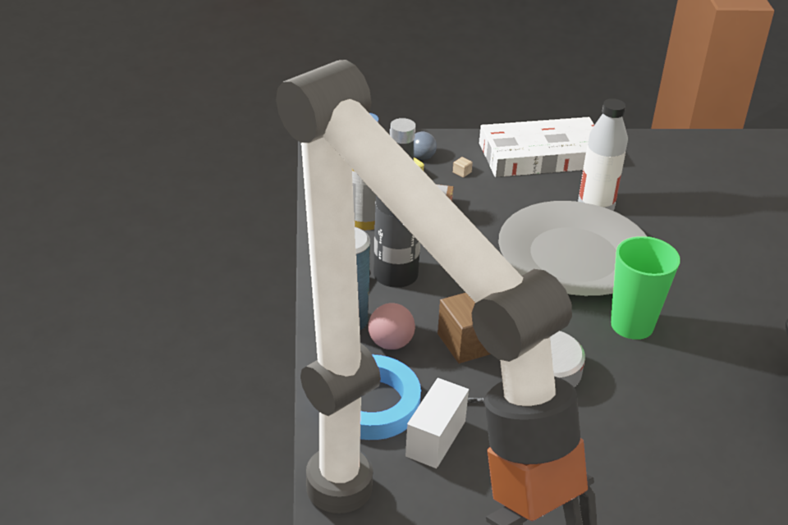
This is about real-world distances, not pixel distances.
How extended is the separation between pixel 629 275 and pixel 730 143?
1.779 feet

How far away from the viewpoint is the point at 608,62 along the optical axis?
3.49 meters

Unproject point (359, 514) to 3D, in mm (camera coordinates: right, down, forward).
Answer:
(-36, 266, 1202)

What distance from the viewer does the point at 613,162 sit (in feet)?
5.19

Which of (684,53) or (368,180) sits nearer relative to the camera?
(368,180)

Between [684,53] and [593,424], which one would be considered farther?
[684,53]

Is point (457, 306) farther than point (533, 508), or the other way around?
point (457, 306)

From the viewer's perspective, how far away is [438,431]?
4.028 feet

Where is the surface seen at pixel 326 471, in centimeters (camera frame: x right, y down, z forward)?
(-7.0, 21.7, 118.5)

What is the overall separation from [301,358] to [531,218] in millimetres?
417

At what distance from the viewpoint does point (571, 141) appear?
5.675 feet

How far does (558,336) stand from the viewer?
1.38 m

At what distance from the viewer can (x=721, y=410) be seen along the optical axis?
1.34 m

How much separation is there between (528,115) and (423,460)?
209.9 centimetres

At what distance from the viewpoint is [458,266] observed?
2.935 ft

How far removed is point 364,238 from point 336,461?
30.0 centimetres

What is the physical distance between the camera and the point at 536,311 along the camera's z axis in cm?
87.3
